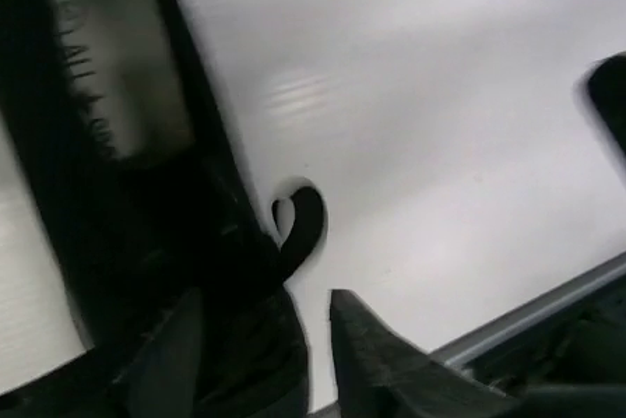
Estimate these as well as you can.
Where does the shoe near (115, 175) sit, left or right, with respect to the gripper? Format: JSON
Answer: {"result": "left"}
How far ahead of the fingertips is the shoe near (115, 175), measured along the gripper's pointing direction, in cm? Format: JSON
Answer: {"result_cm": 3.9}
